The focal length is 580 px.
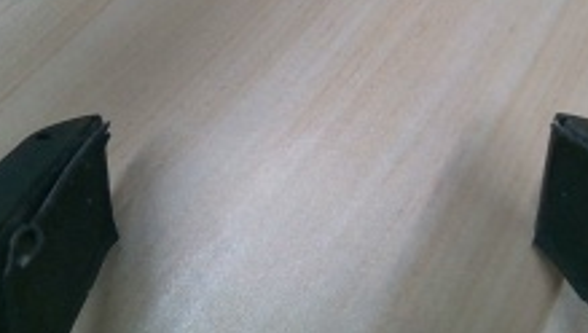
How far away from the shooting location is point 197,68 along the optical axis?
11.9cm

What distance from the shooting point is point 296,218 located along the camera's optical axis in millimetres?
107

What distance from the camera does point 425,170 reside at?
0.367 feet

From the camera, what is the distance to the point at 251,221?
106 millimetres

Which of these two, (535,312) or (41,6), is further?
(41,6)

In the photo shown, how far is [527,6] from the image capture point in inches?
5.08

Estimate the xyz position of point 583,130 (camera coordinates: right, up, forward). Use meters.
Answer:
(0.041, 0.005, 0.085)

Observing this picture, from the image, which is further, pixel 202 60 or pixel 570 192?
pixel 202 60

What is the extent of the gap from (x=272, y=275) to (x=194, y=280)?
13mm

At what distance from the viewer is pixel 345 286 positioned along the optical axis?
4.02 inches

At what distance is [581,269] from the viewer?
0.085 m

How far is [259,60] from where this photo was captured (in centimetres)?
12.0

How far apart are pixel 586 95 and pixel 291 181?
0.207ft

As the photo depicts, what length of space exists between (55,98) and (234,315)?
5.6cm

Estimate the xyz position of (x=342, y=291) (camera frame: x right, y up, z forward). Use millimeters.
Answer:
(8, -21, 102)

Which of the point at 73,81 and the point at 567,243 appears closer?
the point at 567,243

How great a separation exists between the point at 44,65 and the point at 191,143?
0.120 feet

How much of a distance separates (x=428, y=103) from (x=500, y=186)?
0.069 feet

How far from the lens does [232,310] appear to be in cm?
10.0

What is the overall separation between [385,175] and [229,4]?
0.051 metres

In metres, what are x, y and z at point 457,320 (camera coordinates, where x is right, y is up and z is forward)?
(0.027, -0.025, 0.100)
